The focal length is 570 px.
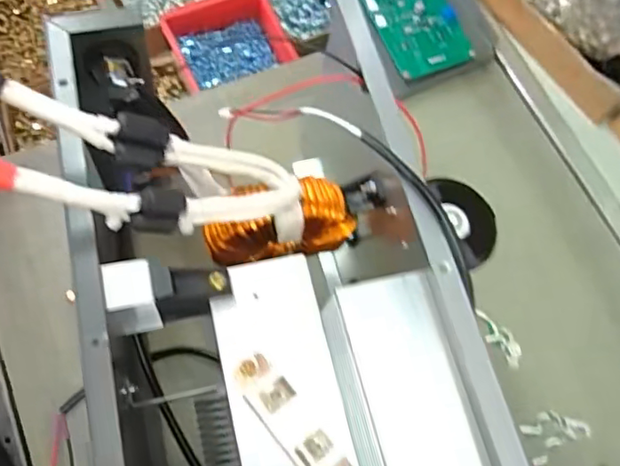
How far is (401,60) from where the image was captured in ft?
2.146

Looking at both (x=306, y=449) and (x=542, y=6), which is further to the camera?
(x=542, y=6)

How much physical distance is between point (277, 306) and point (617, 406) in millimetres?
382

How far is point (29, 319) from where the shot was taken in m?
0.512

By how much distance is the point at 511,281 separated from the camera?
0.607 m

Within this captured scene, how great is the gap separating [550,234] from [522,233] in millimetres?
26

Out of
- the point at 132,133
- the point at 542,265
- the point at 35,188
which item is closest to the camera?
the point at 35,188

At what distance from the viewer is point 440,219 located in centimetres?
33.6

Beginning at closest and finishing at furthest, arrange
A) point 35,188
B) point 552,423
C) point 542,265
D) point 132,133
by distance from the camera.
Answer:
point 35,188 → point 132,133 → point 552,423 → point 542,265

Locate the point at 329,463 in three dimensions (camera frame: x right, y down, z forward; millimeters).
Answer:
(10, 126, 308)

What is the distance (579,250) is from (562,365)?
118mm

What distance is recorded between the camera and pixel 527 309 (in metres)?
0.595

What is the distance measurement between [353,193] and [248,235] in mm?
89

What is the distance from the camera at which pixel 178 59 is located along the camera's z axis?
68.3 centimetres

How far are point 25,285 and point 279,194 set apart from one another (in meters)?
0.309

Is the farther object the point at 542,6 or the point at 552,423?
the point at 542,6

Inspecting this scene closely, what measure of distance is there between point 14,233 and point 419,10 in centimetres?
50.2

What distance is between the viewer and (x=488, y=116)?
64.1cm

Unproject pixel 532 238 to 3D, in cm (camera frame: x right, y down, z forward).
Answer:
(22.9, 0.7, 61.2)

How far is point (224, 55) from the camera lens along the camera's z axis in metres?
0.721

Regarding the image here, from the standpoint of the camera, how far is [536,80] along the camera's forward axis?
2.153 ft

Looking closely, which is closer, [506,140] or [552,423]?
[552,423]

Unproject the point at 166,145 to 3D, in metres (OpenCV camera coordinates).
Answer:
(-0.082, -0.049, 0.316)
